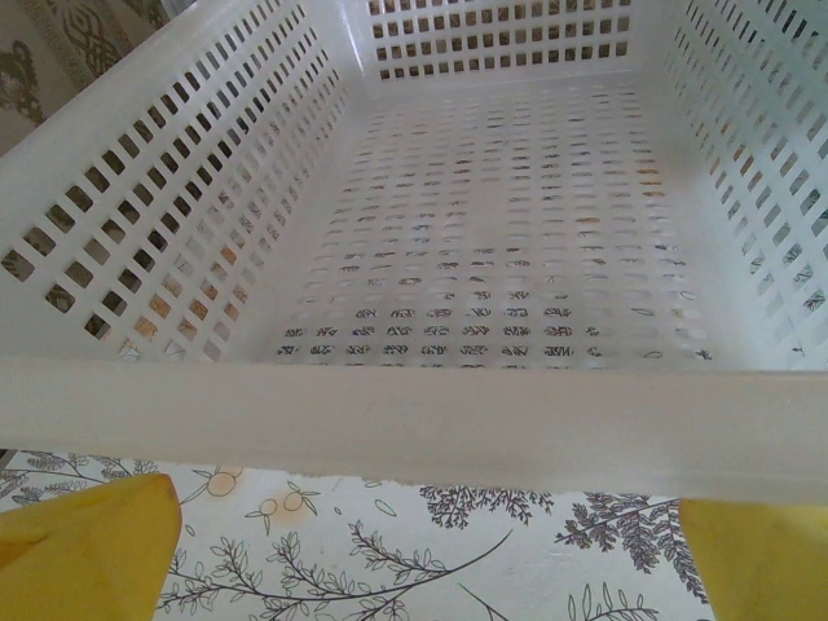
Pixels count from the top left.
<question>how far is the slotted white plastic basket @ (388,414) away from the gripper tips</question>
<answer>around 3.3 cm</answer>
